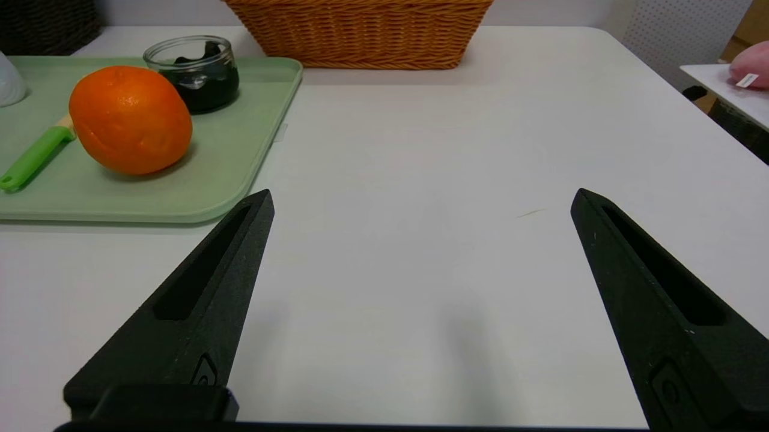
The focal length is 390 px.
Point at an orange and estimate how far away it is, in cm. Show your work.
Location: (130, 120)
Opposite edges: (107, 67), (154, 172)
Apparent size = sqrt((154 - 107)**2 + (172 - 67)**2) = 115 px
True size ~ 7.5 cm
Distance from the camera = focal length * true size / apparent size = 390 * 7.5 / 115 = 25.4 cm
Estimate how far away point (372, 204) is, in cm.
27.0
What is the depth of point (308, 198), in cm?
27.4
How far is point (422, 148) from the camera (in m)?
0.318
